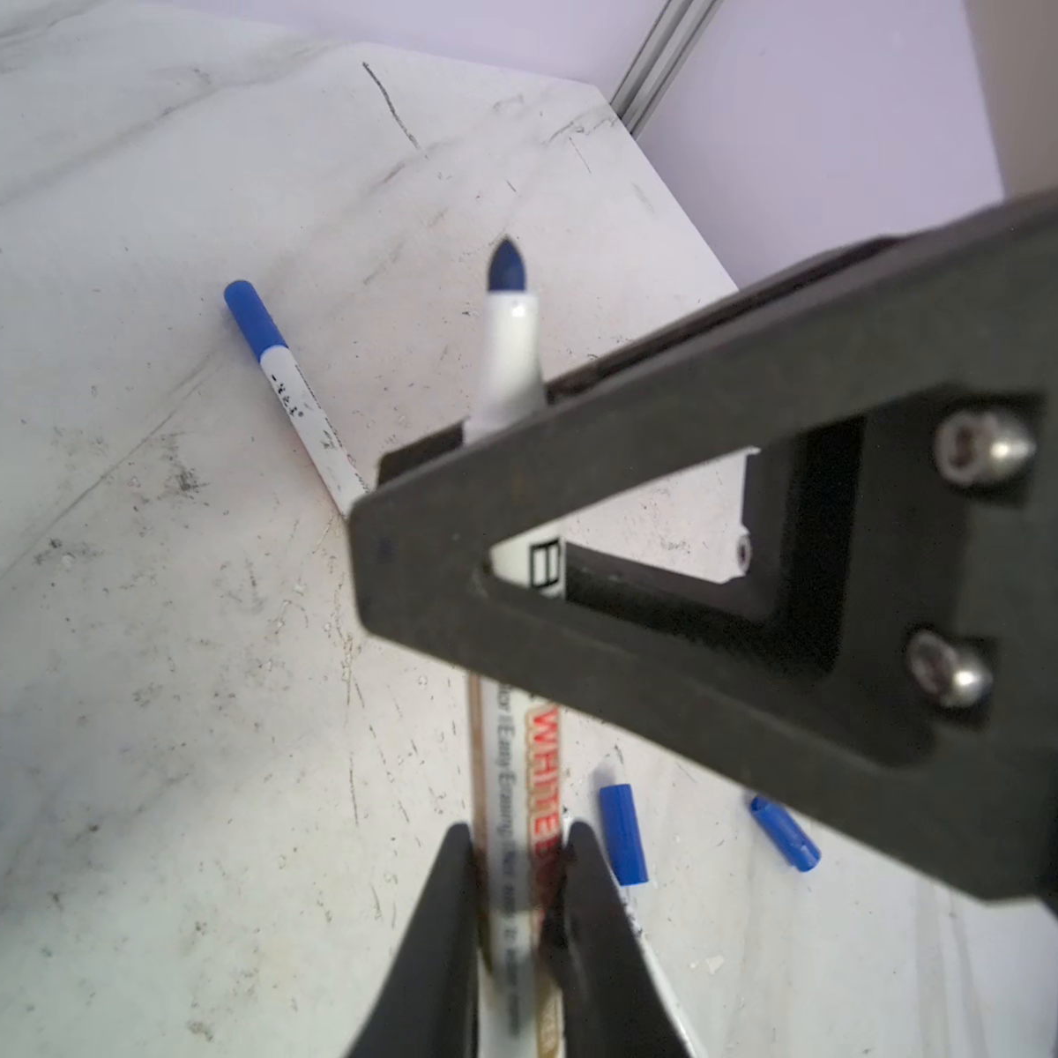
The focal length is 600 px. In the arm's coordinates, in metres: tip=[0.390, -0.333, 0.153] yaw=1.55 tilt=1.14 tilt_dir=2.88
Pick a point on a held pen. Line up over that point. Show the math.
Held pen: at (510, 367)
Going straight down, the gripper lands at: (328, 918)
Error right in the image ≈ -0.028 m, ignoring height (the point only appears right of the landing spot because of the viewpoint)
Error up in the image ≈ 0.042 m
Image right, in the arm's axes = (cos(yaw), sin(yaw)) = (cos(1.55), sin(1.55)) = (0.021, 1.000)
Image up, in the arm's axes = (-sin(yaw), cos(yaw)) = (-1.000, 0.021)
Move = error right × image right + error up × image up = -0.028 × (0.021, 1.000) + 0.042 × (-1.000, 0.021) = (-0.043, -0.027) m
Target = tip + move = (0.390, -0.333) + (-0.043, -0.027) = (0.347, -0.360) m
Distance to move = √((-0.043)² + (-0.027)²) = 0.051 m
Lined up before moving (within 0.02 m)? 0.051 ≥ 0.02, so no
